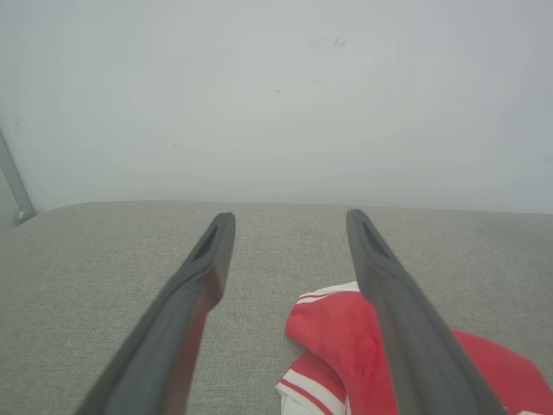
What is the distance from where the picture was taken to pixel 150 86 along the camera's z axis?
0.540 m

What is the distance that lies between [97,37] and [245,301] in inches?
20.62

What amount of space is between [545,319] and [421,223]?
195 mm

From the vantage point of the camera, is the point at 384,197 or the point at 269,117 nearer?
the point at 269,117

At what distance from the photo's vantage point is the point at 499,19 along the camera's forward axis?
462 millimetres

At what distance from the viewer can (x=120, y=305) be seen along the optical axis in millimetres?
282

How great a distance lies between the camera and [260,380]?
22.0 centimetres

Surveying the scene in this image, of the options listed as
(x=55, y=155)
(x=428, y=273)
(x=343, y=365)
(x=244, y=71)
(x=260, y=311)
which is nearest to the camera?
(x=343, y=365)

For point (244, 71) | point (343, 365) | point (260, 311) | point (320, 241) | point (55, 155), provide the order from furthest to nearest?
point (55, 155)
point (244, 71)
point (320, 241)
point (260, 311)
point (343, 365)

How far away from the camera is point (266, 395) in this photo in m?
0.211

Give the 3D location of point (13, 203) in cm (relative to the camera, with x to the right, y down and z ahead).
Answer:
(-55.4, -0.9, 63.1)

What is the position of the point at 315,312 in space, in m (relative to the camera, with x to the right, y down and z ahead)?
(0.032, 0.087, 0.236)

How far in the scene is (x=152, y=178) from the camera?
2.072 ft

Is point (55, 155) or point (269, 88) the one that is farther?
point (55, 155)

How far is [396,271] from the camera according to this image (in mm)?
73

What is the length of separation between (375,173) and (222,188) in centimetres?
33.8

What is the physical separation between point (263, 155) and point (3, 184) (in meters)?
0.528

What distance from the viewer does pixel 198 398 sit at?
0.691ft

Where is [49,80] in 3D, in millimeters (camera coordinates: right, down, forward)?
(-416, -234, 538)

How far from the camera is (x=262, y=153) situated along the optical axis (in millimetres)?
597

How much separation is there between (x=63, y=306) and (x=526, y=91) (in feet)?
2.711

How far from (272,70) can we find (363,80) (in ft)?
0.569

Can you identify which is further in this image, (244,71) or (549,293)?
(244,71)
